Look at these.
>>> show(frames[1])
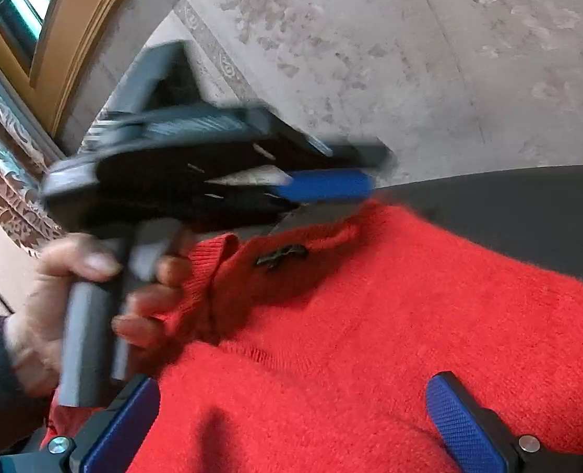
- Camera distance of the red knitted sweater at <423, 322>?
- 13.5 centimeters
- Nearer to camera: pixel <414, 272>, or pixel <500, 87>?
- pixel <414, 272>
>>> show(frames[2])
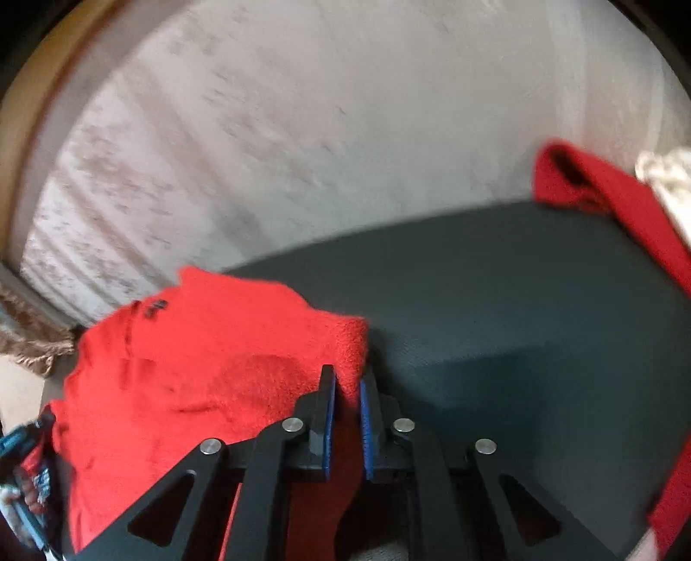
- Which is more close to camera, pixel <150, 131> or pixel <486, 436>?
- pixel <486, 436>
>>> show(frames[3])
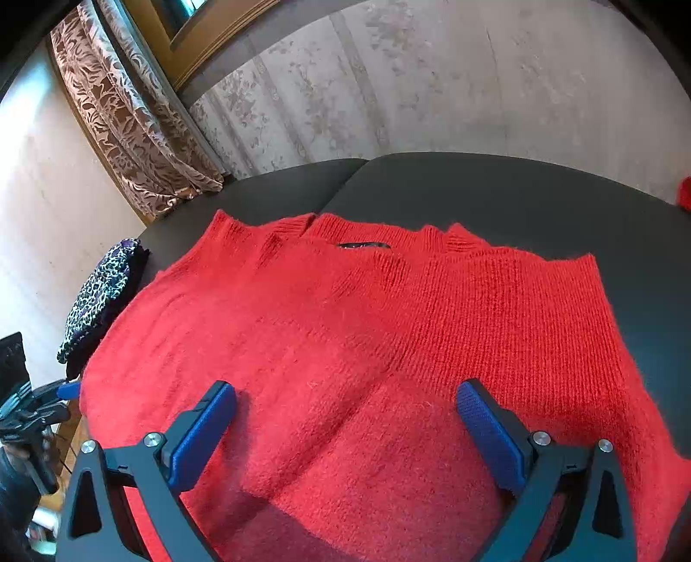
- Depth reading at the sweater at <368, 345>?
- 12.5 centimeters
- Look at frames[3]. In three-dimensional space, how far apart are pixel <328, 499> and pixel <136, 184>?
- 89.1 centimeters
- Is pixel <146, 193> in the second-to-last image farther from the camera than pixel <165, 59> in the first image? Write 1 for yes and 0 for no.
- 1
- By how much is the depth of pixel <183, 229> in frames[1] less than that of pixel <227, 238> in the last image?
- 7.1 centimeters
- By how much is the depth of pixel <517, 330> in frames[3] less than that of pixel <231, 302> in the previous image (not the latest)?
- 8.5 centimeters
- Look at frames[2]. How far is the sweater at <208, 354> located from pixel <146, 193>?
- 18.9 centimeters
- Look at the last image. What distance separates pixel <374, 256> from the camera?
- 17.4 centimeters
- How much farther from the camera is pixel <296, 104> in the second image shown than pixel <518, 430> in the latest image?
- 9.4 centimeters
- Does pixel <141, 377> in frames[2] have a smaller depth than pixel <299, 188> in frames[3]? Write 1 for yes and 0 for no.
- 1
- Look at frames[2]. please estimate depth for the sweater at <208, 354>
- 17.7 centimeters
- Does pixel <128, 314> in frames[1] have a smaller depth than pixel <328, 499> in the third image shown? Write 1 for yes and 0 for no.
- 0
